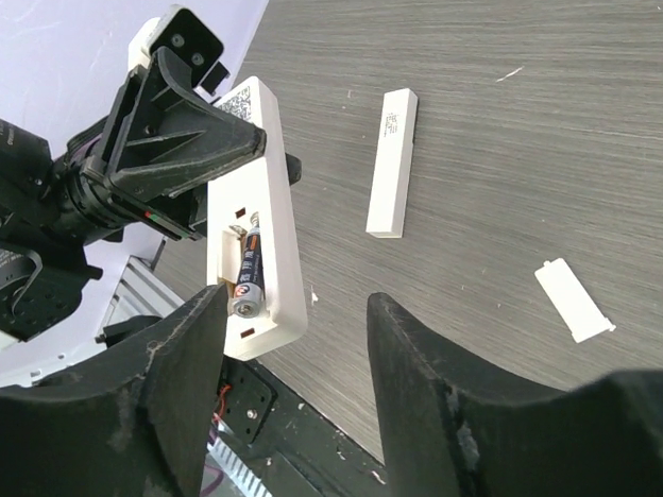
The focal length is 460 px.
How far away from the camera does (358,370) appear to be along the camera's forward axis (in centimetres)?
45.2

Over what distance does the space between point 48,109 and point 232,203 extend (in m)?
0.548

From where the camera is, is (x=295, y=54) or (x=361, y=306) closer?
(x=361, y=306)

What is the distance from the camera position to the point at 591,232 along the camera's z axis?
14.24 inches

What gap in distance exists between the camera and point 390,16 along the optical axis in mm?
542

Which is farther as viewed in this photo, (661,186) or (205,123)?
(661,186)

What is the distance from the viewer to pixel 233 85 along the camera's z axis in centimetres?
70.2

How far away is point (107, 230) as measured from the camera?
0.306 meters

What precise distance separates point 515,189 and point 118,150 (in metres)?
0.319

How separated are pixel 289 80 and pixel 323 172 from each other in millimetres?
169

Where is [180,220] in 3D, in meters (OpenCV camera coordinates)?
(-0.086, -0.016, 0.255)

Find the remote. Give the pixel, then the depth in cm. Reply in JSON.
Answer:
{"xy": [276, 238], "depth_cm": 18.0}

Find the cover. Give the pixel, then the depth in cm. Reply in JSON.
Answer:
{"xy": [574, 301], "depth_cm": 35.5}

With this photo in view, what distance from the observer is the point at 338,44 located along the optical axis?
58.4cm

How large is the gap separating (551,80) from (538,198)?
0.354 ft

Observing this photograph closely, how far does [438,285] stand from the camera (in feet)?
1.396

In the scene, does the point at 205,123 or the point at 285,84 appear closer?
the point at 205,123

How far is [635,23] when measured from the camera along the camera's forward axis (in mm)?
379

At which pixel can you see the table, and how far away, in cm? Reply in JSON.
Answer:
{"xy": [595, 120], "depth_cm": 37.9}

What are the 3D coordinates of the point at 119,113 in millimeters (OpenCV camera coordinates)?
(-120, -77, 252)
